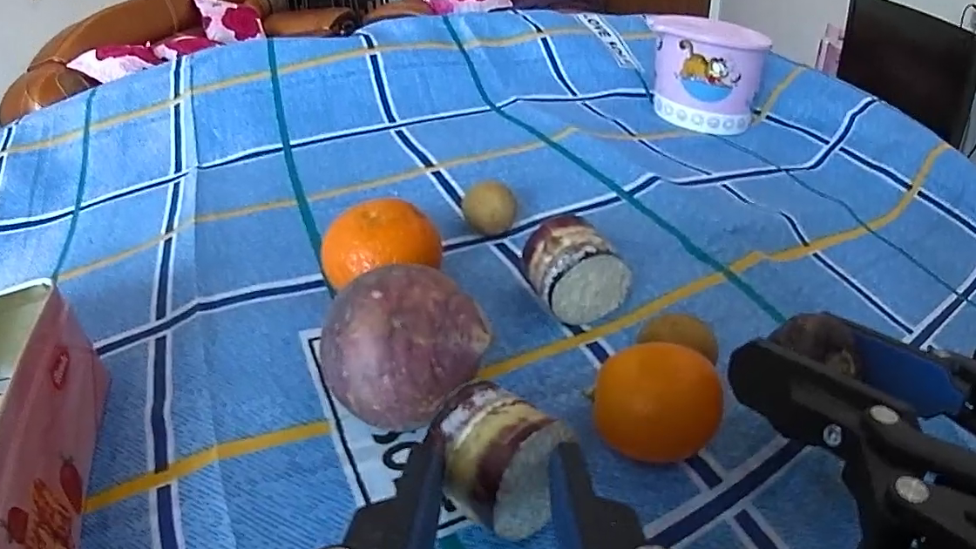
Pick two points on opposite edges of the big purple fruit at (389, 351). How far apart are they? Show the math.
Actual size ≈ 4.7 cm
Endpoints: (338, 403), (457, 284)
Apparent size = √((457 - 338)² + (403 - 284)²) = 168 px
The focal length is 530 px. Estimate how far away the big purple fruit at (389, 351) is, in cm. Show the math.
Distance = focal length · actual size / apparent size = 530 · 4.7 / 168 = 14.8 cm
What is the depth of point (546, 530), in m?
0.135
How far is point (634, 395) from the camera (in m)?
0.139
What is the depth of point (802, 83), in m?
0.377
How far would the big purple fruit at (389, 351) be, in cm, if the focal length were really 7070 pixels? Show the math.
Distance = focal length · actual size / apparent size = 7070 · 4.7 / 168 = 197.8 cm
